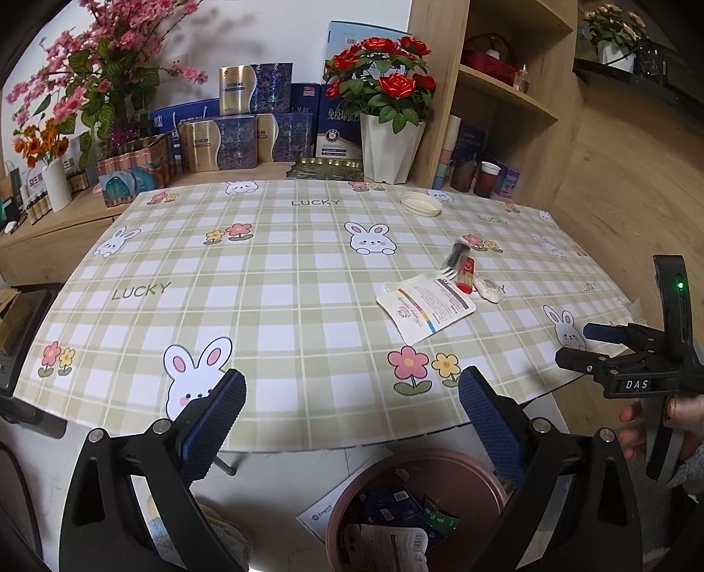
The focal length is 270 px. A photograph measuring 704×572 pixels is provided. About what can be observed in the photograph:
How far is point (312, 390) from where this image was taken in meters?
0.221

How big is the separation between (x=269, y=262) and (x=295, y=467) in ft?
1.711

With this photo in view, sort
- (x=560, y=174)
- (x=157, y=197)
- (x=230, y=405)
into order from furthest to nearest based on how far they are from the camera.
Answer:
(x=560, y=174) > (x=157, y=197) > (x=230, y=405)

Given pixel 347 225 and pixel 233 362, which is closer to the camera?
pixel 233 362

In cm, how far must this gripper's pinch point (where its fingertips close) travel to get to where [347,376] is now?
11.2

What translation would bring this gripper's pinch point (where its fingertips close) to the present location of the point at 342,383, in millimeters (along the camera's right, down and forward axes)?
(-6, 45, 99)

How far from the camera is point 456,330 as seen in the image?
29.1 cm

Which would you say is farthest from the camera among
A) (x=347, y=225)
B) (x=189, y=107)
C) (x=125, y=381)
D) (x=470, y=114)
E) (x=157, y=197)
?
(x=470, y=114)

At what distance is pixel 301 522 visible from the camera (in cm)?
41.3

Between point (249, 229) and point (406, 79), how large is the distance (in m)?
0.462

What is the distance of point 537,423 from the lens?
0.207 feet

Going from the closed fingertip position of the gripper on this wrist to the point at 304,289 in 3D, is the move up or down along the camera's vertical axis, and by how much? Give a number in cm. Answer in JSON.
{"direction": "up", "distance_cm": 3.8}

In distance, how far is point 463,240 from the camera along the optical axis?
0.457 m

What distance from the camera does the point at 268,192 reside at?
1.673 ft

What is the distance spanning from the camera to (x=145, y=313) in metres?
0.249

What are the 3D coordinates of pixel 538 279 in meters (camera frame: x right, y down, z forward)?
(0.341, -0.024, 0.404)

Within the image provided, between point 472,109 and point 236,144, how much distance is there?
87.3 centimetres

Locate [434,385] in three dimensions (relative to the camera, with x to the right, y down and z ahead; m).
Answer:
(0.080, 0.088, 0.237)

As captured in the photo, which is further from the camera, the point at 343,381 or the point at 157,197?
the point at 157,197

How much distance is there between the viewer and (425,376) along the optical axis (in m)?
0.244

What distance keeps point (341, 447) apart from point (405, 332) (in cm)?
13.4

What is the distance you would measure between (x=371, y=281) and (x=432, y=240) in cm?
16.9

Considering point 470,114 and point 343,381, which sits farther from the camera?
point 470,114

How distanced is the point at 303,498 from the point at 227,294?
533 mm

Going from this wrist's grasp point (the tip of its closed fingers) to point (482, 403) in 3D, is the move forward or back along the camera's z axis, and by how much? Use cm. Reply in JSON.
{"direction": "back", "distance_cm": 4.4}

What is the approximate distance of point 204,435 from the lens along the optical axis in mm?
69

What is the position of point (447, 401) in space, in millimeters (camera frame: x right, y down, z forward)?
(90, 101, 224)
